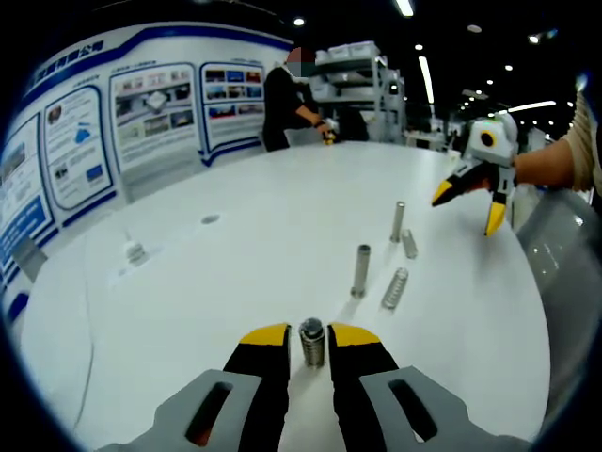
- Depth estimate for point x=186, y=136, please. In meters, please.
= 1.62
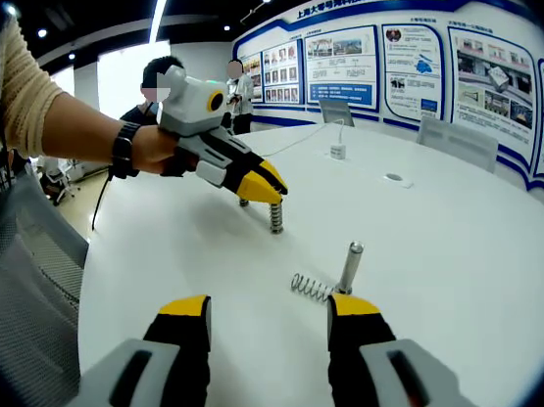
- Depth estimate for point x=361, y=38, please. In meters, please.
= 1.60
